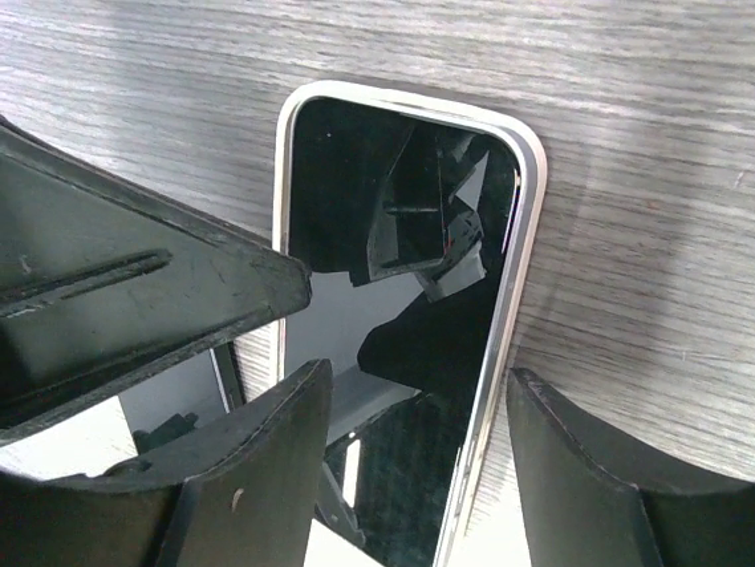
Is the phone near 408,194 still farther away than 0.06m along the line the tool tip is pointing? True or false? False
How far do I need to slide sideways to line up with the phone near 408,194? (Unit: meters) 0.002m left.
